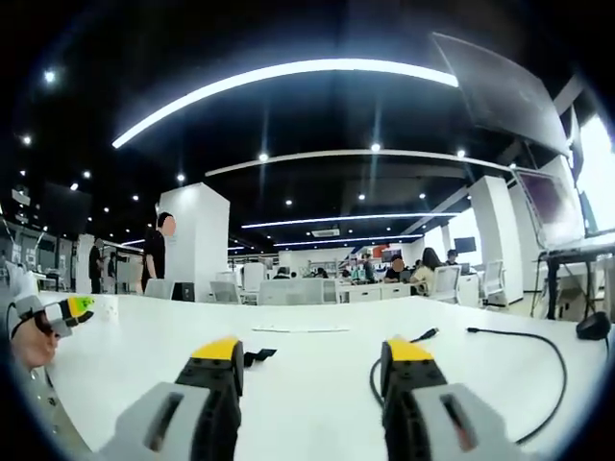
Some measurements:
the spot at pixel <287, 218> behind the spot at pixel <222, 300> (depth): 3.03 metres.
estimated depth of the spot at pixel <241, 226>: 5.65 metres.
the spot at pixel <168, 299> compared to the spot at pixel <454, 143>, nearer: The spot at pixel <168, 299>.
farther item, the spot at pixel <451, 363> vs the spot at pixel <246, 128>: The spot at pixel <246, 128>.
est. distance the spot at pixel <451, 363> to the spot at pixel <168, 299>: 1.88 metres.
